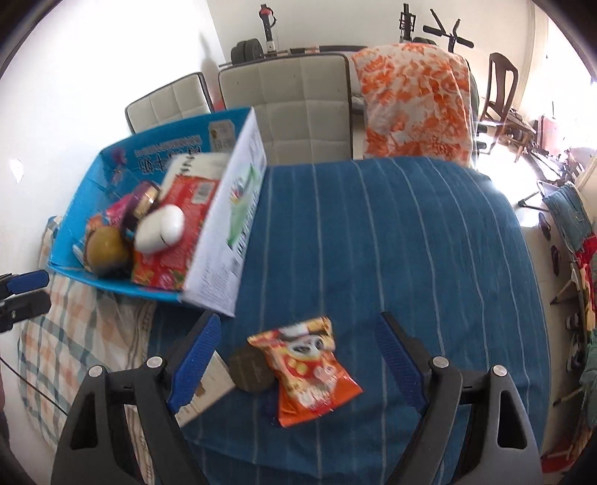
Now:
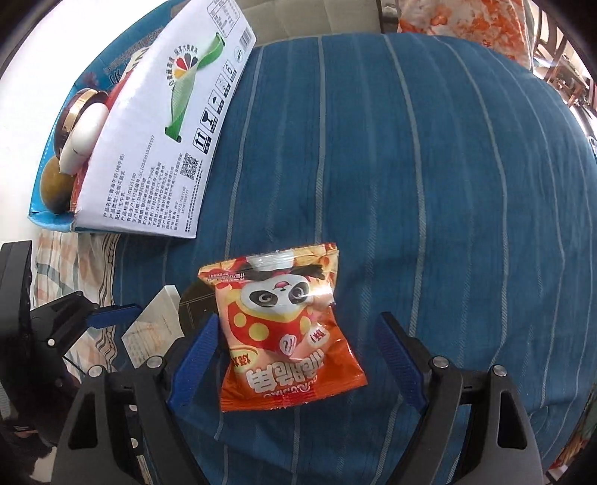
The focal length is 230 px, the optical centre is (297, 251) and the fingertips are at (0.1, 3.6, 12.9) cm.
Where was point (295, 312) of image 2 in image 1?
[319, 354]
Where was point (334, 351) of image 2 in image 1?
[339, 376]
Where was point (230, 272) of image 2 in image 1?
[271, 339]
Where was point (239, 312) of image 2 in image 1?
[291, 358]
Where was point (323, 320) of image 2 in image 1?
[329, 360]
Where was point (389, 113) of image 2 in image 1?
[361, 235]
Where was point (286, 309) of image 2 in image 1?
[315, 353]
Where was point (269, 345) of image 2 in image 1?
[308, 375]
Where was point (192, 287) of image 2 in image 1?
[236, 351]
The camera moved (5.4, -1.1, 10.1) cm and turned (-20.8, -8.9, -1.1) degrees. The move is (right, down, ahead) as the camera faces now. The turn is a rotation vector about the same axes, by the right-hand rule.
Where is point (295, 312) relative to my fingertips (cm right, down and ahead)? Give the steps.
In image 1: (319, 354)
Lens distortion: small
Corrected for the turn = (319, 354) rotated by (20.8, 8.9, 1.1) degrees = (352, 266)
Parallax in x = 352 − 295 = 57 px
Pixels from centre = 352 − 297 = 55 px
Depth = (focal length × move right − pixels from centre × move ahead) / parallax = (230 × 5.4 − 55 × 10.1) / 57 = (1242 − 555.5) / 57 = 686.5 / 57 = 12.0 cm
Right of the camera = (x − centre x) × depth / focal length = (295 − 297) × 12.0 / 230 = -0.1 cm
Down from the camera = (y − centre y) × depth / focal length = (312 − 251) × 12.0 / 230 = 3.2 cm
From the fingertips = (right, down, depth) − fingertips = (-0.1, 3.2, 12.0) − (0.1, 3.6, 12.9) = (-0.2, -0.4, -0.9) cm
Is that point where the fingertips would close? yes
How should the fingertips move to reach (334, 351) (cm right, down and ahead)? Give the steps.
In image 1: (339, 376)
Lens distortion: too large to triangulate
Depth ≈ 12.5 cm
Right of the camera ≈ 2.1 cm
Down from the camera ≈ 5.9 cm
From the fingertips = (right, down, depth) − fingertips = (2.1, 5.9, 12.5) − (0.1, 3.6, 12.9) = (2.0, 2.3, -0.4) cm
Is that point where the fingertips would close? no
